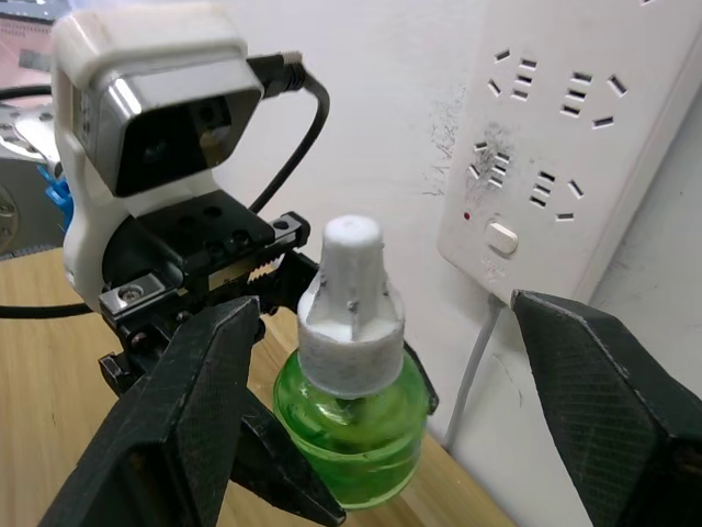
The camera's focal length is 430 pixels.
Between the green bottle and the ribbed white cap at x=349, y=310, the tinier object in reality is the ribbed white cap.
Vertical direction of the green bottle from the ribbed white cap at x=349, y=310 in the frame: down
